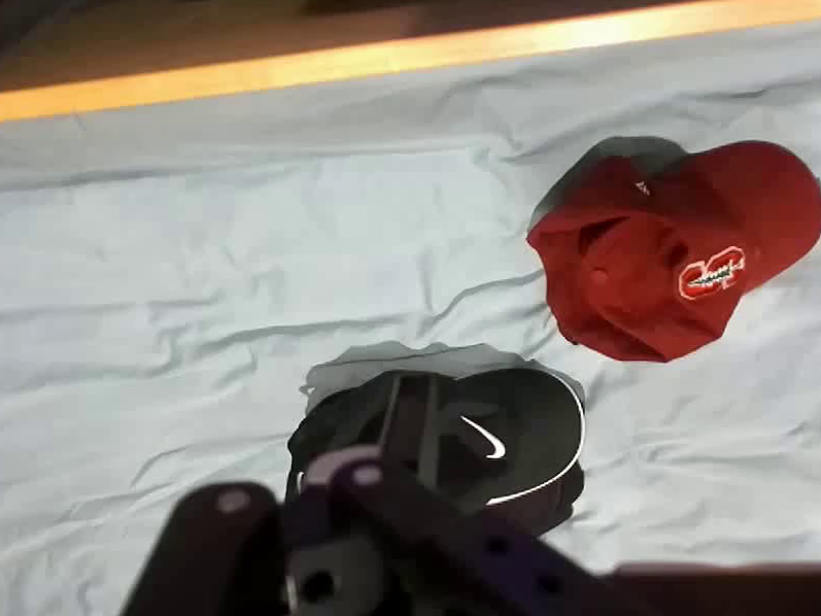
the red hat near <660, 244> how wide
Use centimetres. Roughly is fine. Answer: 16
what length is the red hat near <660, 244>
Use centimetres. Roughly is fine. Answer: 23
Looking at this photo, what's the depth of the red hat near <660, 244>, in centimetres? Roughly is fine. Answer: 59
